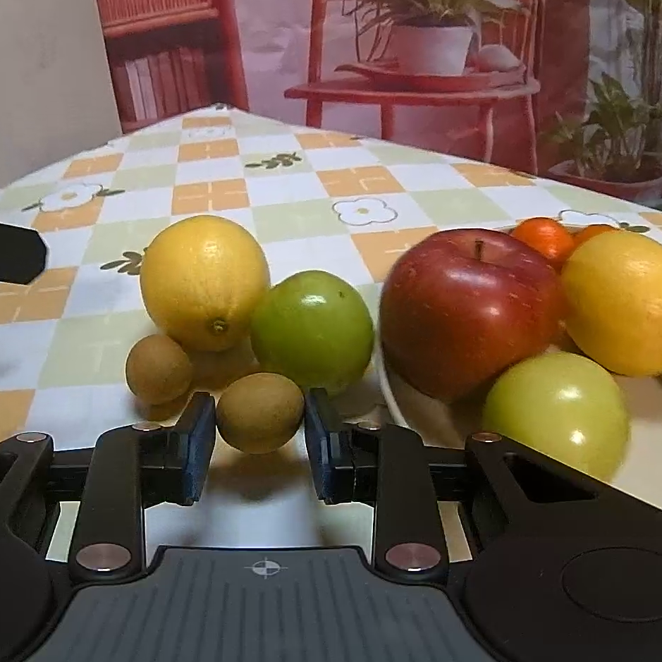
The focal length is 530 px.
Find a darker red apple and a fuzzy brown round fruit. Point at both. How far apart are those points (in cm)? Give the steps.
Darker red apple: pixel (469, 304), depth ≈ 15.4 cm
Fuzzy brown round fruit: pixel (160, 371), depth ≈ 19.4 cm
Gap across the image ≈ 10.6 cm
Depth gap = 19.4 − 15.4 = 4.0 cm
Total distance = √(gap across the image² + depth gap²) = √(10.6² + 4.0²) = 11.3 cm
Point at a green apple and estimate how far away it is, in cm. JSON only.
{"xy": [559, 402], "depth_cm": 12.6}
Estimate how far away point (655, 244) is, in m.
0.162
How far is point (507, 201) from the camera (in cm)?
33.7
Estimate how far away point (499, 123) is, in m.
0.841
